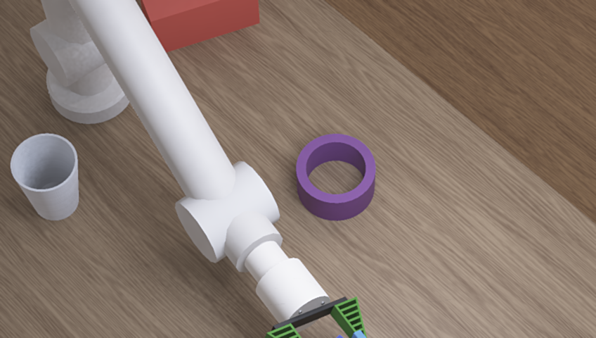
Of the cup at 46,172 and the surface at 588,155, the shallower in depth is the cup at 46,172.
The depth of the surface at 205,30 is 2.1 m.
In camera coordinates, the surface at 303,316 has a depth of 1.8 m.
